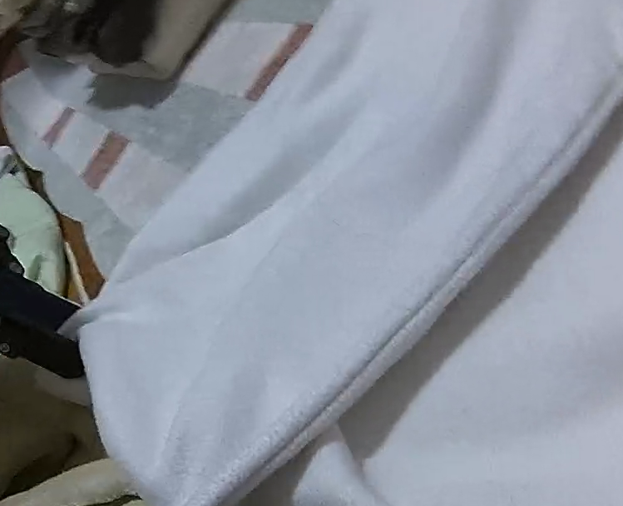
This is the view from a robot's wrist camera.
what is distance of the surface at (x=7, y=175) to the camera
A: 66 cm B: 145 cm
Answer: A
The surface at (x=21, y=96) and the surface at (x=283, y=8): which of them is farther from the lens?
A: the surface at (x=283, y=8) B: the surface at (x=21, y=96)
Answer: B
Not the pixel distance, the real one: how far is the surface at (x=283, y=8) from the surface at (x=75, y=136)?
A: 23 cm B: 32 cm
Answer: B
